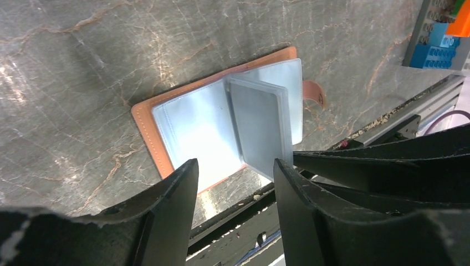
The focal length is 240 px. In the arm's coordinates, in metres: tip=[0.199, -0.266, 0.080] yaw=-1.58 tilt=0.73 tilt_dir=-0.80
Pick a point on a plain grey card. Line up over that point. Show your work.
Plain grey card: pixel (260, 100)
Where the gripper would land: (194, 131)
Gap right in the picture ≈ 0.036 m
Gap up in the picture ≈ 0.030 m
Picture right, in the arm's axes = (cos(yaw), sin(yaw)) = (cos(-1.58), sin(-1.58)) = (-0.009, -1.000)
Picture up, in the arm's axes = (-sin(yaw), cos(yaw)) = (1.000, -0.009)
Move = gap right × picture right + gap up × picture up = 0.036 × (-0.009, -1.000) + 0.030 × (1.000, -0.009) = (0.030, -0.036) m
Goal = tip + move = (0.199, -0.266) + (0.030, -0.036) = (0.229, -0.302) m
Distance to move = √(0.030² + (-0.036)²) = 0.047 m
Lined up before the move (within 0.02 m)? 0.047 ≥ 0.02, so no
